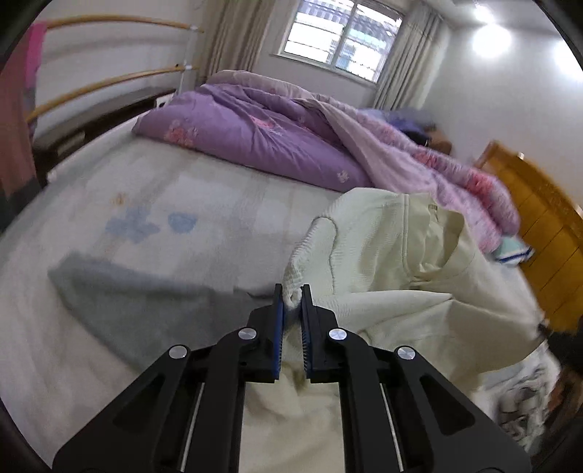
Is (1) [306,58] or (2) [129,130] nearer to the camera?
(2) [129,130]

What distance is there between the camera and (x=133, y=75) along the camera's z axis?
0.97 m

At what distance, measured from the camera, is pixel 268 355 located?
0.225ft

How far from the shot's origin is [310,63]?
2.18 meters

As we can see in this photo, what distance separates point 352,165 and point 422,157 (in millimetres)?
429

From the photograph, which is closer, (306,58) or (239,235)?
(239,235)

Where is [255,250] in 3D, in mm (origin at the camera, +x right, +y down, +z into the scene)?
(-62, 28, 393)

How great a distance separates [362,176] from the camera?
2.071ft

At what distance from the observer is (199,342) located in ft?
0.80

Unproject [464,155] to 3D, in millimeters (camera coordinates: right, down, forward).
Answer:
(1696, -777, 1616)

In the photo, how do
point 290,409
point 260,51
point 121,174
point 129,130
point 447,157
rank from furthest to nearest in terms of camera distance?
point 260,51 > point 447,157 > point 129,130 > point 121,174 > point 290,409

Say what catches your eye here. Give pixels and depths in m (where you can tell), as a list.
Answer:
- purple floral quilt [262,135]: 0.603 m
- pale patterned bedsheet [204,204]: 0.436 m
- barred window [339,36]

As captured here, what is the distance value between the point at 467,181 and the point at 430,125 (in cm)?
176.5

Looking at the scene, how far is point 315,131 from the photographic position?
73.5 cm

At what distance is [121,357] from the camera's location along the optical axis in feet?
0.61

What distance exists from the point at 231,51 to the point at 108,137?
7.779 ft

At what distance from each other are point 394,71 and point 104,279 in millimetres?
3205

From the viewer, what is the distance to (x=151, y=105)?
1331 millimetres
